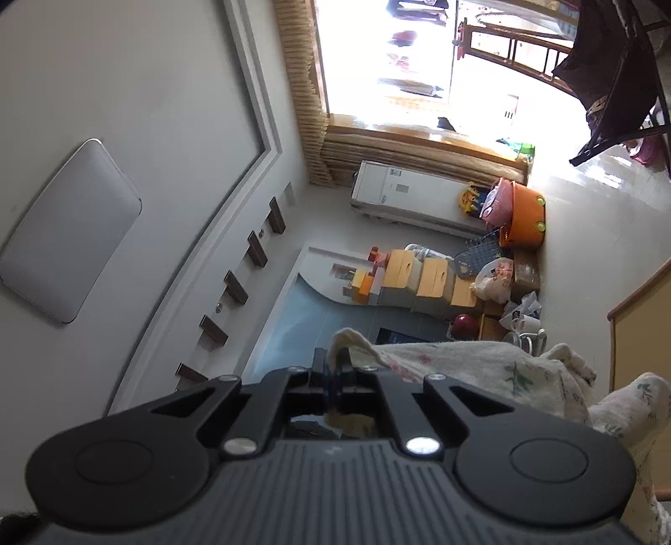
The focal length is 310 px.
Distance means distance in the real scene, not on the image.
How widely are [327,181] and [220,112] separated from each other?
70.86 inches

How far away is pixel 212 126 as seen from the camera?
6.618 ft

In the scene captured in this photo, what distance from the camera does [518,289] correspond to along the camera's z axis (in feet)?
6.531

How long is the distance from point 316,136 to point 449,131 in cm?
145.3

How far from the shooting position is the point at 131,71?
1156 mm

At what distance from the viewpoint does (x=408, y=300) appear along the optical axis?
8.486 feet

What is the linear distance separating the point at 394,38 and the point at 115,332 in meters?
3.670

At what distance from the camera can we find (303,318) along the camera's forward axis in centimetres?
288.6

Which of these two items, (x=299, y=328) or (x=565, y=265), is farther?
(x=299, y=328)

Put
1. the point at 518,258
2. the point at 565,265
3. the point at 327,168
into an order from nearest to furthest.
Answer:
1. the point at 565,265
2. the point at 518,258
3. the point at 327,168

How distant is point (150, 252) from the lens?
1848 mm

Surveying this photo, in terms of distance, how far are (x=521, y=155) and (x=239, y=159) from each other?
106.15 inches

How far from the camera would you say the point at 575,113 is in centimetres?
142.6

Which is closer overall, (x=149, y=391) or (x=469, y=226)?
(x=149, y=391)

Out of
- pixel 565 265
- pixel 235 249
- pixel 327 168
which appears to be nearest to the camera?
pixel 565 265

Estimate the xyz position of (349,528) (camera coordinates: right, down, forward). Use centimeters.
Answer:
(0.3, 3.9, 3.8)

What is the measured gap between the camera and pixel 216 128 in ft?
6.778

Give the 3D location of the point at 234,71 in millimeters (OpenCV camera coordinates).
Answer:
(-767, -1648, 1983)

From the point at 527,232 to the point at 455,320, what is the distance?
89.1 cm

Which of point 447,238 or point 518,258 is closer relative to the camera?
point 518,258

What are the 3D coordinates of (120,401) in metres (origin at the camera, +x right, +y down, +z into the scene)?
(-1.448, 0.827, 1.672)

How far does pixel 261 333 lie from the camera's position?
112.98 inches

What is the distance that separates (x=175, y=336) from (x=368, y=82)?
3.197 m
